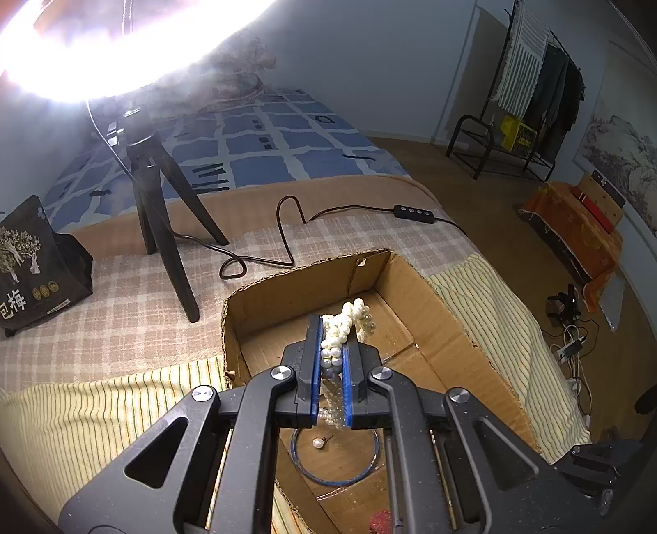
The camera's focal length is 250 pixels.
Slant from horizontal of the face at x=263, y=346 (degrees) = 2
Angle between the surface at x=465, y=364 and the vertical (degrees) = 8
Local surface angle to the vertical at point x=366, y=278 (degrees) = 1
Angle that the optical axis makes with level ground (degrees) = 47
